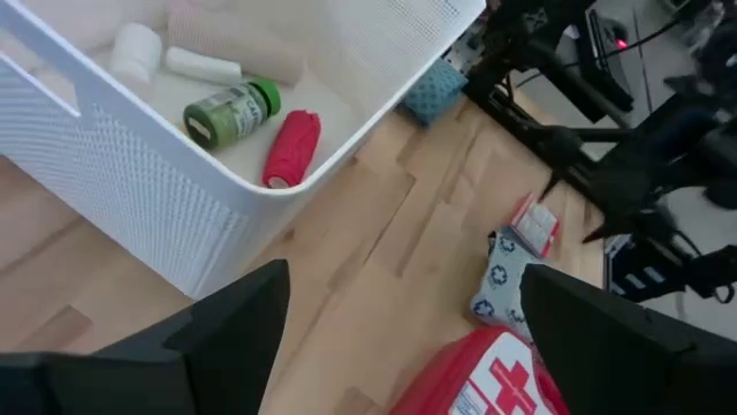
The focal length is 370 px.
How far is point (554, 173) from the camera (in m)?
0.769
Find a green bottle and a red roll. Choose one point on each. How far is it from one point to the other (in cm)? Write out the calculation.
Green bottle: pixel (229, 112), depth ≈ 38.3 cm
Red roll: pixel (290, 148), depth ≈ 40.8 cm
Difference across the image ≈ 6.7 cm
Depth difference = 40.8 - 38.3 = 2.5 cm
Straight-line distance = sqrt(difference across the image^2 + depth difference^2) = sqrt(6.7^2 + 2.5^2) = 7.2 cm
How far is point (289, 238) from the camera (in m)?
0.399
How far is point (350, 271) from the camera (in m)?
0.415
